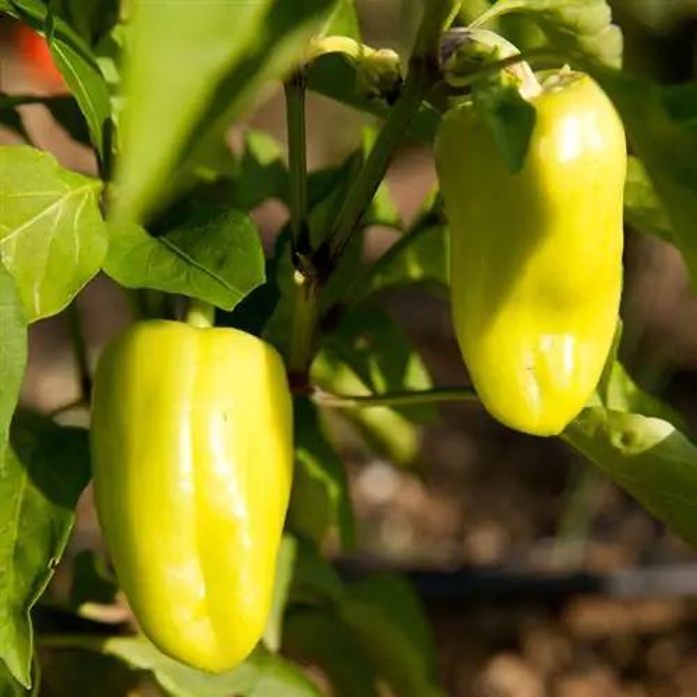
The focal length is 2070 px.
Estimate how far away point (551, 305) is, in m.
0.563
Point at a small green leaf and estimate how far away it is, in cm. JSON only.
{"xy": [375, 374], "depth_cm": 72.3}
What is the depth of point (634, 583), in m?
1.071
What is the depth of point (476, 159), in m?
0.550
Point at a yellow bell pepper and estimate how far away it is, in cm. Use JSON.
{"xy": [535, 251], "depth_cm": 55.6}
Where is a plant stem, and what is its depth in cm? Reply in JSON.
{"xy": [374, 170], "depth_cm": 56.5}
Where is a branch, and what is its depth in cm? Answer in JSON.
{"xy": [395, 397], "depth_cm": 64.6}
